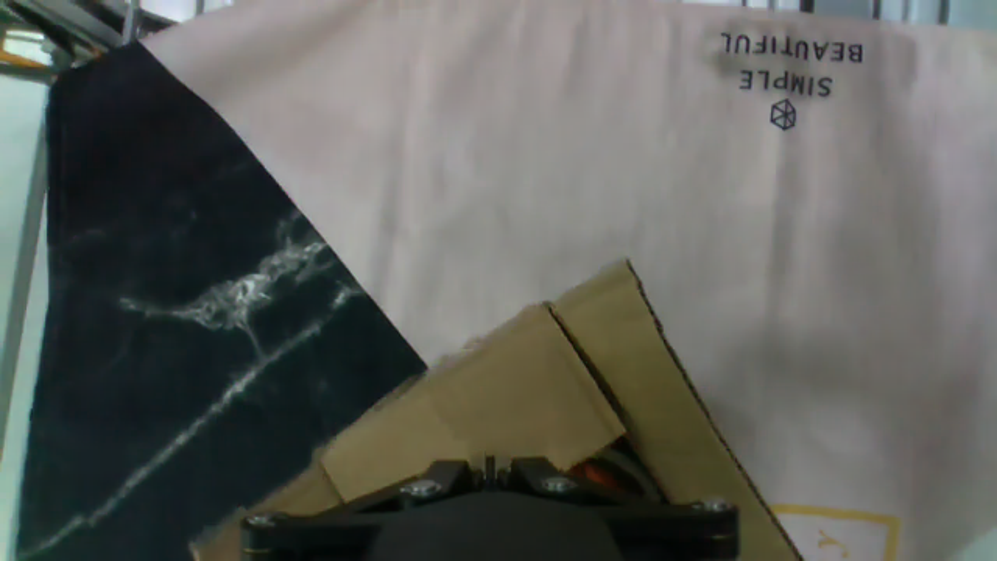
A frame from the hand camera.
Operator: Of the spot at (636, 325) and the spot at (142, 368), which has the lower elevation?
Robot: It's the spot at (142, 368).
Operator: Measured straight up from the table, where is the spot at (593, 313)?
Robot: Its height is 16.0 centimetres.
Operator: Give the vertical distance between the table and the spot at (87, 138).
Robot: Its height is 2.8 centimetres.
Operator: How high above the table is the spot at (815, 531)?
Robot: It's 0.0 centimetres up.
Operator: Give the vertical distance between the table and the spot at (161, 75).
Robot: Its height is 3.3 centimetres.
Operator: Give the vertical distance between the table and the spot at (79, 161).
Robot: Its height is 1.7 centimetres.
